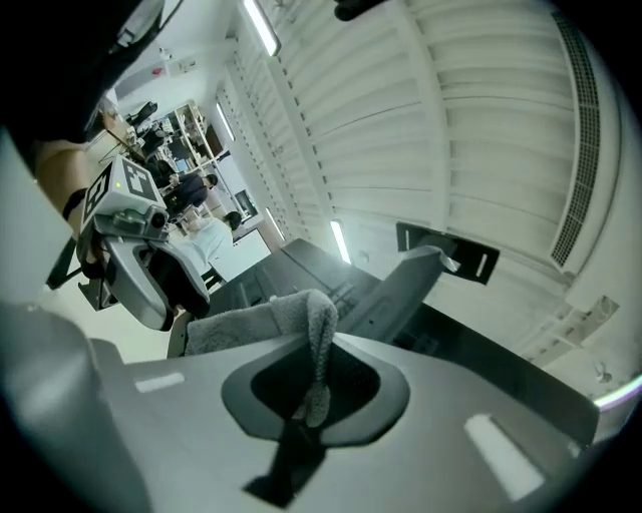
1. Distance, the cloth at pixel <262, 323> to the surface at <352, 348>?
~0.08 meters.
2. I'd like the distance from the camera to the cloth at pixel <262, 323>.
~0.12 meters.
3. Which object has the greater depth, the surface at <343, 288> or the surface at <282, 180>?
The surface at <282, 180>.
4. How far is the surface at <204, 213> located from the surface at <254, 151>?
~2.31 meters.
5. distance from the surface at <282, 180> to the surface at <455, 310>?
~4.04 meters.
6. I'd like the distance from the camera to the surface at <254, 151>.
~3.59 meters.
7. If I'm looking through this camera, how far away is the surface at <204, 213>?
~3.70 meters.
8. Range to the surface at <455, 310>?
~1.45 meters.
